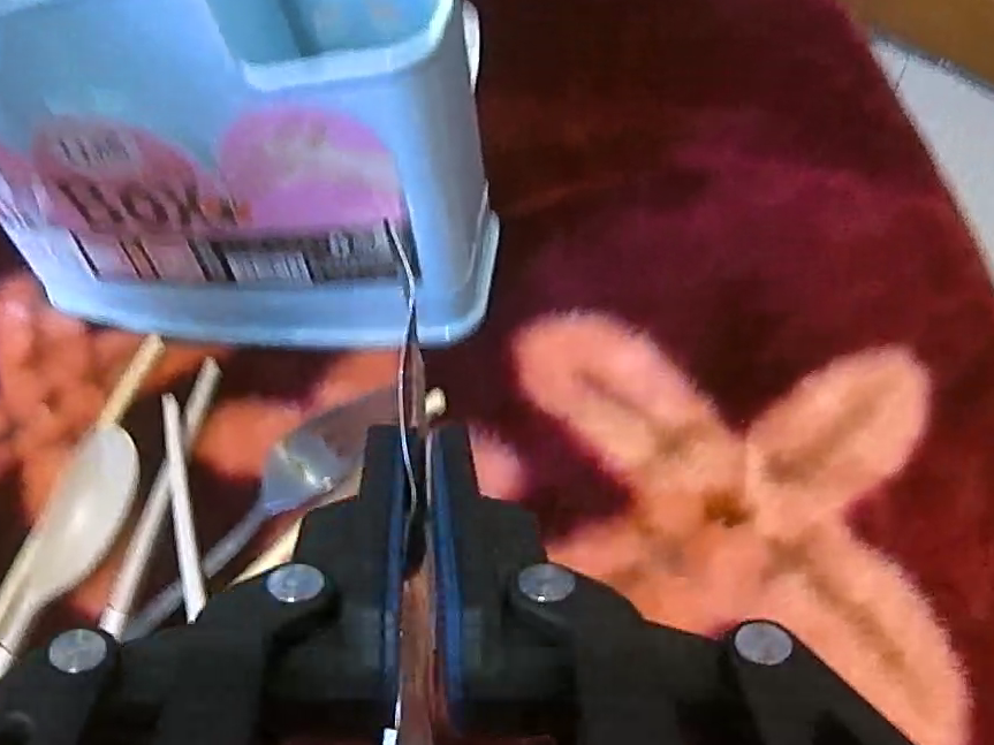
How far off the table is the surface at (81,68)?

0.11 m

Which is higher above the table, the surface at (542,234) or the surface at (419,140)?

the surface at (419,140)

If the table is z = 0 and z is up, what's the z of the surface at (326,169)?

0.07 m

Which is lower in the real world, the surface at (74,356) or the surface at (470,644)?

the surface at (74,356)

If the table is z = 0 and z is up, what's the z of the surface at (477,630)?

0.10 m

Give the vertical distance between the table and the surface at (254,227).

0.05 m

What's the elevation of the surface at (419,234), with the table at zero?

0.04 m

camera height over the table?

0.18 m

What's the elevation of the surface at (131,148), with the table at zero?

0.09 m

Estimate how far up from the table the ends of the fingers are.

0.07 m

